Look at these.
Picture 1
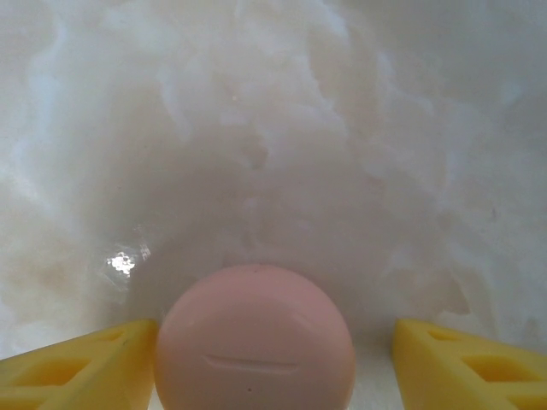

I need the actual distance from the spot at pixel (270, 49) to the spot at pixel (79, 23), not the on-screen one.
2 inches.
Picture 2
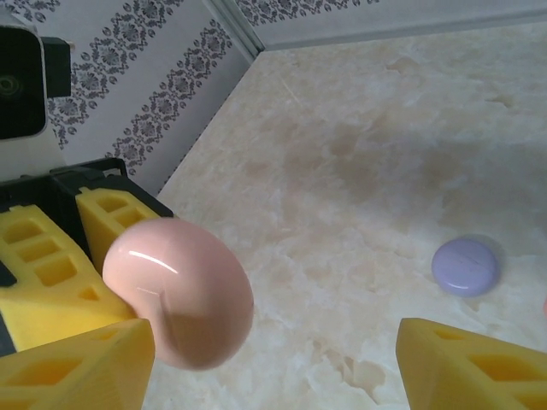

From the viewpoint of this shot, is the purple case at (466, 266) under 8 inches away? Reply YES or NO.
NO.
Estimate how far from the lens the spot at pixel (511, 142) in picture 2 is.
13 inches.
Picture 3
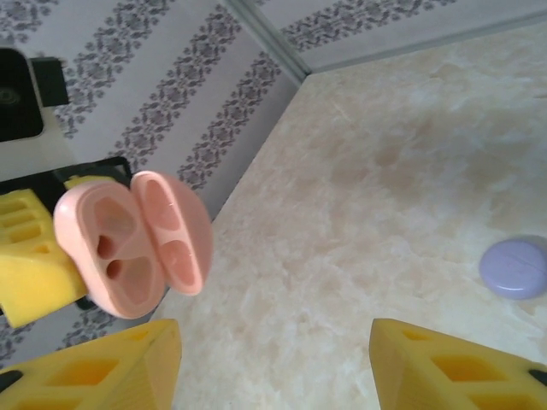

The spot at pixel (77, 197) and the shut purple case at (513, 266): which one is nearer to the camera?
The spot at pixel (77, 197).
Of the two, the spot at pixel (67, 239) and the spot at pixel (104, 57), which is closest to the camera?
The spot at pixel (67, 239).
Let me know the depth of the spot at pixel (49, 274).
4 inches.
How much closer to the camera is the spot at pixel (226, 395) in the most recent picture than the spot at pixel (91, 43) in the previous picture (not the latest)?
6 inches.
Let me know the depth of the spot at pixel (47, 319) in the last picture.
26 inches.
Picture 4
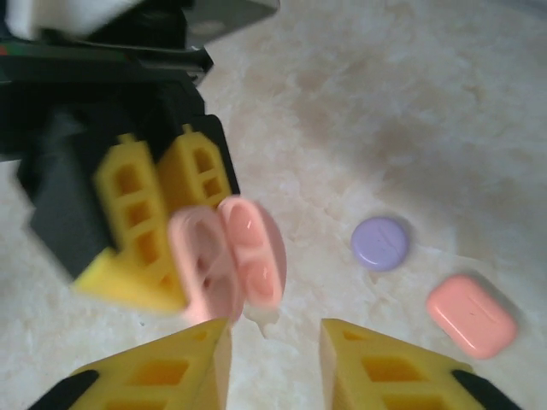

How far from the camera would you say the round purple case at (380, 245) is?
11 inches.
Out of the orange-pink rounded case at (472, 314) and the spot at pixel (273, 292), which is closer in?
The spot at pixel (273, 292).
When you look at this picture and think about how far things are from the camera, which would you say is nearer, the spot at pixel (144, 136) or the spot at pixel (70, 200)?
The spot at pixel (70, 200).
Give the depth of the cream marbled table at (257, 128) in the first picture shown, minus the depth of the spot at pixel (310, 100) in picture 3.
-24 inches.
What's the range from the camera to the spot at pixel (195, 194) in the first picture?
4 inches.
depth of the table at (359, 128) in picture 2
18 inches.
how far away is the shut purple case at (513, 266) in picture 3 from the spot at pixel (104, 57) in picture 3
28 inches.
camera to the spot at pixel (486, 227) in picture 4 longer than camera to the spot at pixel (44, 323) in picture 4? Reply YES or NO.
NO.
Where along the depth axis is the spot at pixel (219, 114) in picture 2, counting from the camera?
27 inches.
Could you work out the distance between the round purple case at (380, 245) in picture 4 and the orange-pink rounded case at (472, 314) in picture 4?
3 inches.
